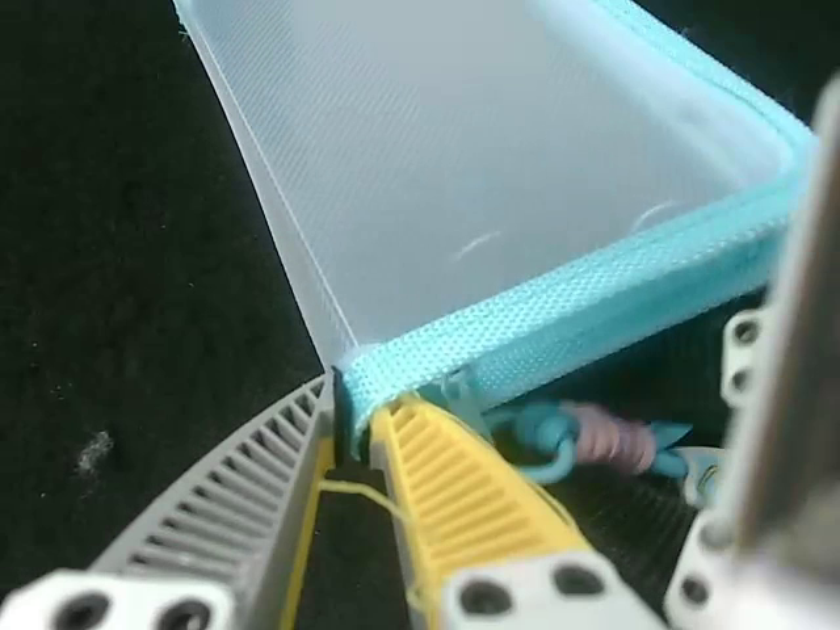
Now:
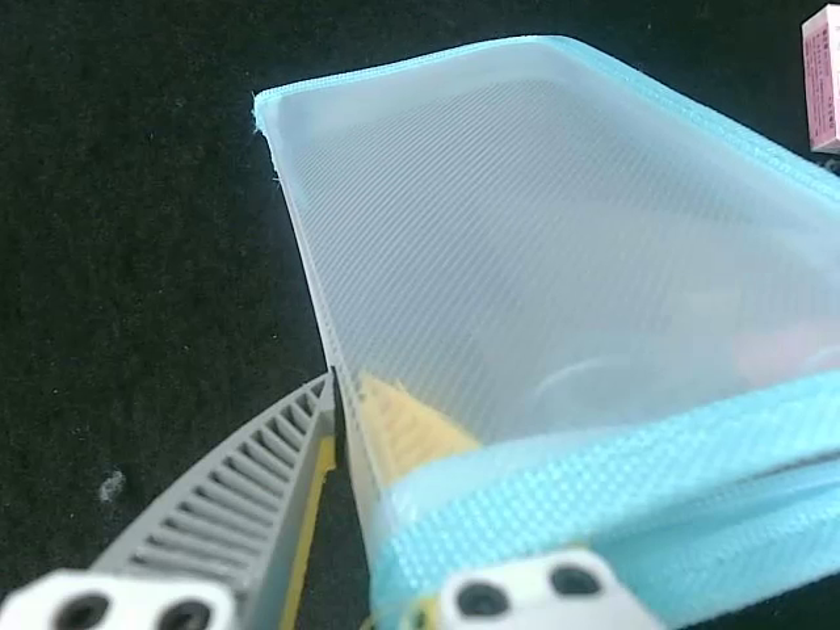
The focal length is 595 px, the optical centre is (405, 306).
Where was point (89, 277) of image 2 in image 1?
[84, 220]
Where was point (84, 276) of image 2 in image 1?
[78, 219]
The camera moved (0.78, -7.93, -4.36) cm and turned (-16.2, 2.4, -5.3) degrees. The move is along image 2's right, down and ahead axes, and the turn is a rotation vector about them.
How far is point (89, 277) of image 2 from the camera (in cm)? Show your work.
In image 1: (84, 220)
Lens distortion: small
Corrected for the turn = (84, 220) rotated by (16.2, -2.4, 5.3) degrees = (37, -5)
Shift in y = -5 - 277 = -282 px
Pixels from centre = -5 - 306 = -311 px
Depth = (focal length * move down - pixels from centre * move ahead) / shift = (595 * (-7.93) - (-311) * (-4.36)) / (-282) = (-4718.35 - 1355.96) / (-282) = -6074.31 / (-282) = 21.5 cm
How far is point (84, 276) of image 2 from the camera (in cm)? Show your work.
In image 1: (78, 219)
Lens distortion: small
Corrected for the turn = (78, 219) rotated by (16.2, -2.4, 5.3) degrees = (30, -7)
Shift in y = -7 - 276 = -283 px
Pixels from centre = -7 - 306 = -313 px
Depth = (focal length * move down - pixels from centre * move ahead) / shift = (595 * (-7.93) - (-313) * (-4.36)) / (-283) = (-4718.35 - 1364.68) / (-283) = -6083.03 / (-283) = 21.5 cm
